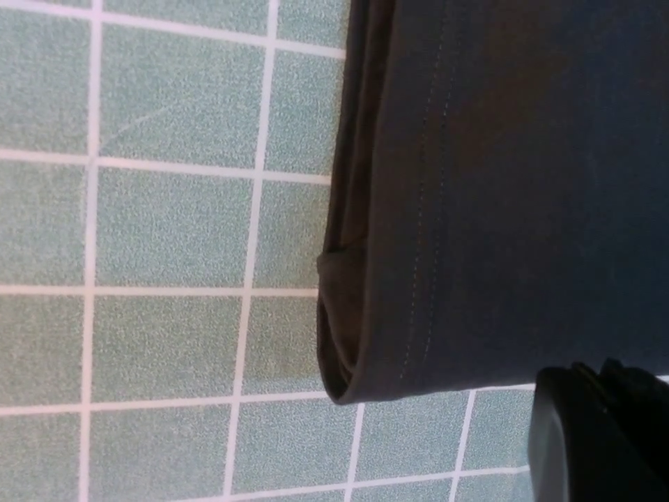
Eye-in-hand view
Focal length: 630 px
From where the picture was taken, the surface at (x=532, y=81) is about 21cm away.
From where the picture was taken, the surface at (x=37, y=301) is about 19cm away.
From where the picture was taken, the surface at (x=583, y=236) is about 23cm away.
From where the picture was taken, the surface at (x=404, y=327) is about 21cm away.
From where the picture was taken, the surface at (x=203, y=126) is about 19cm away.
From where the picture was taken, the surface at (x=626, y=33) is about 22cm away.
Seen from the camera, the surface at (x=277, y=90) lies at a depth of 19cm.
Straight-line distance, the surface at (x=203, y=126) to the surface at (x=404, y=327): 9cm.
